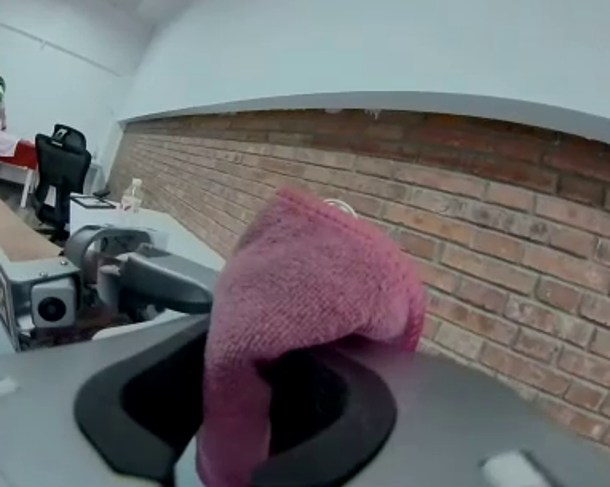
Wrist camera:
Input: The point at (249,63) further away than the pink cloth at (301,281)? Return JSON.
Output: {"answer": true}
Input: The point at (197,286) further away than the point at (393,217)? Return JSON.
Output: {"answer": false}
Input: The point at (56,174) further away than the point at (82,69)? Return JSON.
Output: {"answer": false}
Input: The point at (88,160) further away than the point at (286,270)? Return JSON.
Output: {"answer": true}
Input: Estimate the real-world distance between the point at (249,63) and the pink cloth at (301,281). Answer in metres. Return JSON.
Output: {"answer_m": 1.149}
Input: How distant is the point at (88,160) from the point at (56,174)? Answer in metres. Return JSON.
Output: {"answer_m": 0.319}
